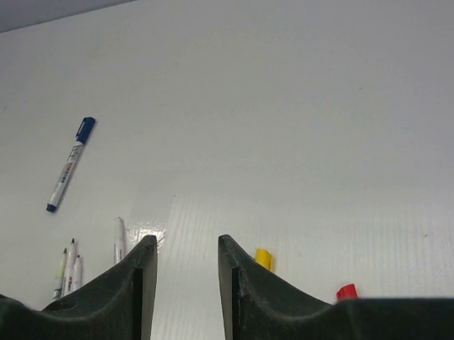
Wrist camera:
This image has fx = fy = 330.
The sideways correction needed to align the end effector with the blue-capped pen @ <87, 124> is 13.6 centimetres left.
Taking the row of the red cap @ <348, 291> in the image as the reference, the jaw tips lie above it.
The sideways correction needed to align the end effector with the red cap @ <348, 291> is 12.1 centimetres right.
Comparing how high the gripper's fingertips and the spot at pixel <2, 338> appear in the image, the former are higher.
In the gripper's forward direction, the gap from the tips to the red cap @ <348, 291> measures 2.5 centimetres.
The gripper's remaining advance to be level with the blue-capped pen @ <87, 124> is 28.3 centimetres.
